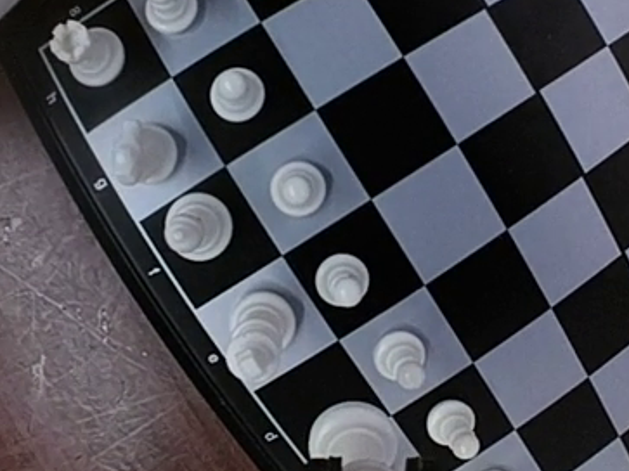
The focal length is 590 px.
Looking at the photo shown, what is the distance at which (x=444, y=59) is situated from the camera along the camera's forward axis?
17.1 cm

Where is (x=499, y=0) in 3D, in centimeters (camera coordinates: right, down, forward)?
(5.8, -7.4, 17.0)

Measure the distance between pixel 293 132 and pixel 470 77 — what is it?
5.7 centimetres

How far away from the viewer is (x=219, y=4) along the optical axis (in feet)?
0.547

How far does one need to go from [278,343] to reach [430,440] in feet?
0.221

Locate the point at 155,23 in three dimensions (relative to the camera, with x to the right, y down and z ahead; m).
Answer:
(-0.048, -0.061, 0.161)

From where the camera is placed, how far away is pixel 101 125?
16.9cm

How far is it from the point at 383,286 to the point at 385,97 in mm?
57

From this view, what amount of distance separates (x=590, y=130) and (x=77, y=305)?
0.598 feet

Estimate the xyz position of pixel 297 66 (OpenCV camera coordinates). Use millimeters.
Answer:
(-5, -50, 170)

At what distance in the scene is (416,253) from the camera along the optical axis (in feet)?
0.583

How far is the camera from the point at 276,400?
181mm

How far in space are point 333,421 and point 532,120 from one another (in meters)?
0.112

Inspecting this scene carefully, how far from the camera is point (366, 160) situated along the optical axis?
0.570 feet

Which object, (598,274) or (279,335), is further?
(598,274)

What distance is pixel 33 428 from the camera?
196mm

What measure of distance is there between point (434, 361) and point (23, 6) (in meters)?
0.183

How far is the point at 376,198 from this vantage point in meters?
0.175

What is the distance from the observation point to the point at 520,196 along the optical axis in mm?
177

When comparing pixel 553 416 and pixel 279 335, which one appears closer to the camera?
pixel 279 335

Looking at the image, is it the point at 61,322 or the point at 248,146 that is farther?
the point at 61,322
